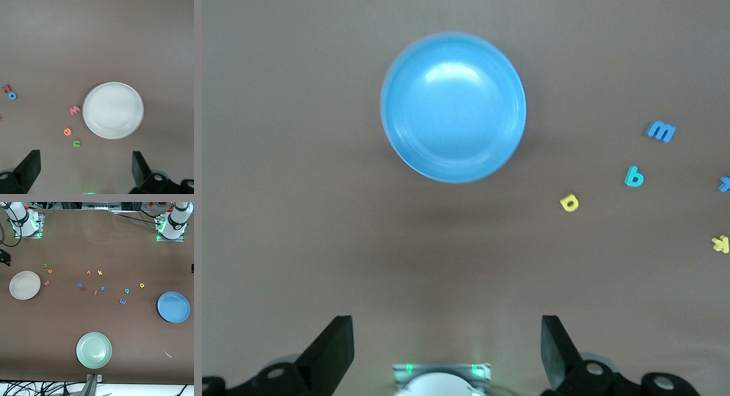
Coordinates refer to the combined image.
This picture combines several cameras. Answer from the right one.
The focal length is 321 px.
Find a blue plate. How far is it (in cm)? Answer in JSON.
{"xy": [453, 107], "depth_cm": 45.1}
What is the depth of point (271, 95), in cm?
44.9
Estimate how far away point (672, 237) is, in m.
0.54
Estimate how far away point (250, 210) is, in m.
0.51
